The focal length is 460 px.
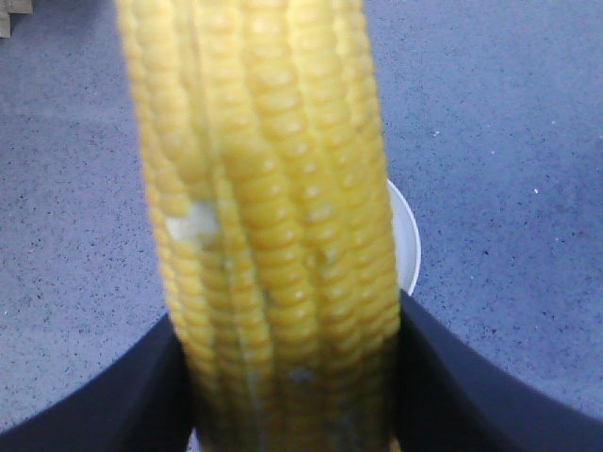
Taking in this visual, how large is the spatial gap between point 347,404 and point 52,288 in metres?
0.391

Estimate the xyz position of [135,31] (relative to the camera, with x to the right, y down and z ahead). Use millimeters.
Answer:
(-26, -30, 78)

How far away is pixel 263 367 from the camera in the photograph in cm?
9.0

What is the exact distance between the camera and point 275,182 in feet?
0.263

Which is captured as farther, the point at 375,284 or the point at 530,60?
the point at 530,60

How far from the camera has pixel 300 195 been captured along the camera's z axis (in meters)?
0.082

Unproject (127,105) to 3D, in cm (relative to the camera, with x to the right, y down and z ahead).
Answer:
(-17.9, -11.3, 51.3)

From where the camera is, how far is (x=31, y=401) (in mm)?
371

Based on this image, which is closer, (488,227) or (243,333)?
(243,333)

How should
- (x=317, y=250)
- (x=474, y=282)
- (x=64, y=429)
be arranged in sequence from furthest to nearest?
1. (x=474, y=282)
2. (x=317, y=250)
3. (x=64, y=429)

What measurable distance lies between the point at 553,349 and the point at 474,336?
2.46 inches

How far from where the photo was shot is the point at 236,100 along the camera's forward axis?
0.251ft

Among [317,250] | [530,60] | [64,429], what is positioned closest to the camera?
[64,429]

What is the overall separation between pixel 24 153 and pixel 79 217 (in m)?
0.105

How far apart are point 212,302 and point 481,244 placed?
0.388 meters

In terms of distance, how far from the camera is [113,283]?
41.5 cm

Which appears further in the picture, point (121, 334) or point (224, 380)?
point (121, 334)

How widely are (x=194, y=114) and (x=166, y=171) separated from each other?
1.2 centimetres

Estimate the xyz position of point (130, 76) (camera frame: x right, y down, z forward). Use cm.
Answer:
(-2.8, -2.3, 8.3)

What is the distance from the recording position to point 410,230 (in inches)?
16.10

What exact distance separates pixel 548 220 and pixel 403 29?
27.9 centimetres

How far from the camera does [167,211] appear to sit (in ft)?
0.280

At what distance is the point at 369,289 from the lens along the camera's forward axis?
3.60 inches
